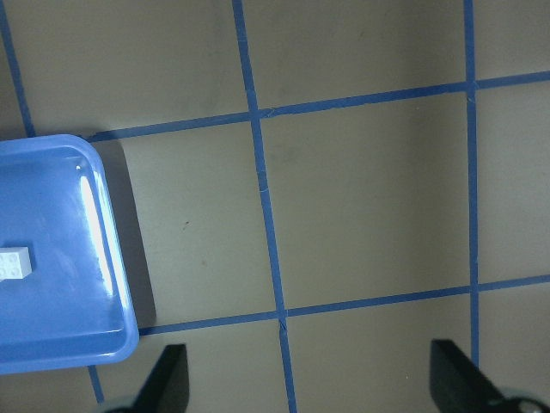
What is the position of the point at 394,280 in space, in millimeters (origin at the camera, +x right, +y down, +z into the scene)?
(142, 89, 485)

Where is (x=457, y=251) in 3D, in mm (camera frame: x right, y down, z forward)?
(216, 54, 479)

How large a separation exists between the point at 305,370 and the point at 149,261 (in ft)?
0.788

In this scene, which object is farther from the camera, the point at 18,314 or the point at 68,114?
the point at 18,314

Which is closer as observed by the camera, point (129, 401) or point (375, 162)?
point (375, 162)

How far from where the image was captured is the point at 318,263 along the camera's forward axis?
478mm

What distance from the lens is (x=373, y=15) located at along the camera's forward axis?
1.366 feet

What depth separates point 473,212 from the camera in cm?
46.8

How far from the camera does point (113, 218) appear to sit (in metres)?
0.432

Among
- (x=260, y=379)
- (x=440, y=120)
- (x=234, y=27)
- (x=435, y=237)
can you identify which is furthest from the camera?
(x=260, y=379)

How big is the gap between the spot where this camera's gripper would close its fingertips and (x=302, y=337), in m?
0.357

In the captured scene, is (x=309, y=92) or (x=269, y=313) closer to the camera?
(x=309, y=92)

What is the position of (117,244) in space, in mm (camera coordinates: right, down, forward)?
(-173, 41, 434)

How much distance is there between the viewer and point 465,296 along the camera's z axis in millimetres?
492

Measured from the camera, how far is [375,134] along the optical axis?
1.458 ft

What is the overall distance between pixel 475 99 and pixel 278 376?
15.96 inches

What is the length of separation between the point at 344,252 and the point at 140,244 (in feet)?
0.786

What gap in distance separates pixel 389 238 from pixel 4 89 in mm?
457

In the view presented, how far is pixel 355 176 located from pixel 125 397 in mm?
404

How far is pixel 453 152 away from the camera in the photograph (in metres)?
0.451

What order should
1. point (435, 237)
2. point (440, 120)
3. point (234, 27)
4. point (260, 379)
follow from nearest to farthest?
point (234, 27)
point (440, 120)
point (435, 237)
point (260, 379)

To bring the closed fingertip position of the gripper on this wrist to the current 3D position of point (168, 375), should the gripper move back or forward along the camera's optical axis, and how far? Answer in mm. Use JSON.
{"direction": "back", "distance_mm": 38}

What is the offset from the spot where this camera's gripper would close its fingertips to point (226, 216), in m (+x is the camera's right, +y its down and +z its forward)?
(-0.070, -0.046, 0.302)

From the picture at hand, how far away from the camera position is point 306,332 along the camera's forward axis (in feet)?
1.636

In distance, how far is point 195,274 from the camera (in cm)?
47.7

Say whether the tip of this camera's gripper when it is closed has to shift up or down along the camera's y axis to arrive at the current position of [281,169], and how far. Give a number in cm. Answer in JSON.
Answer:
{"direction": "up", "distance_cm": 10.0}

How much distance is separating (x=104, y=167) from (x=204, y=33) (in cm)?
18.2
